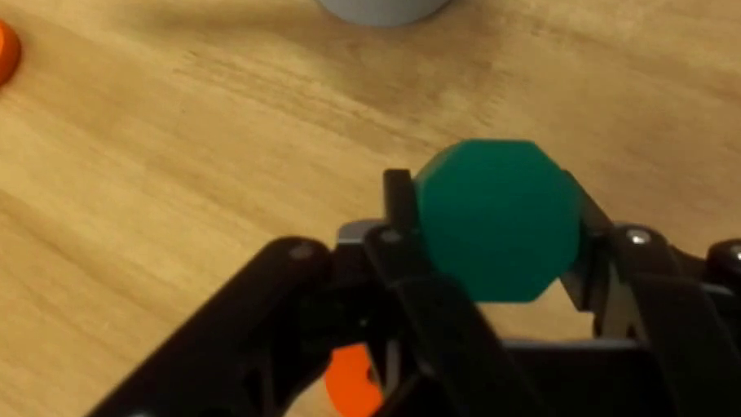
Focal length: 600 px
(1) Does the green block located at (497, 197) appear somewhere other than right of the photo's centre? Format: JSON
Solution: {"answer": "no"}
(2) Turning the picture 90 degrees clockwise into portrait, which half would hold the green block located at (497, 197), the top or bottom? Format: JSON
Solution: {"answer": "bottom"}
